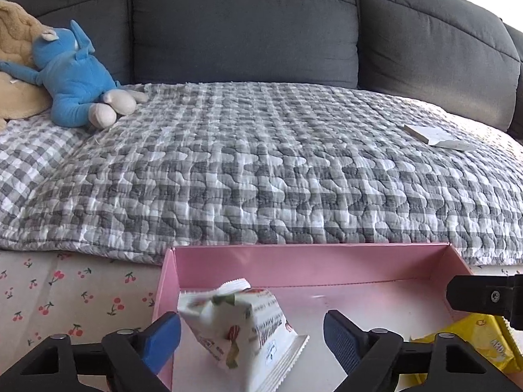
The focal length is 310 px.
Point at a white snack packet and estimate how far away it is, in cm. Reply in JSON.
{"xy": [239, 322], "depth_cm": 16.3}
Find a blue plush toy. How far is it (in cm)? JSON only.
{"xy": [86, 95], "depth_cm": 45.7}
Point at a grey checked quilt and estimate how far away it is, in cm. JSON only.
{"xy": [207, 162], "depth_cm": 30.1}
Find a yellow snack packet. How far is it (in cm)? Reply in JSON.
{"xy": [487, 332], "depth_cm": 15.6}
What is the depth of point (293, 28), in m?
0.588
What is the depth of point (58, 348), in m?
0.078
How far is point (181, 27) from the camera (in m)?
0.566
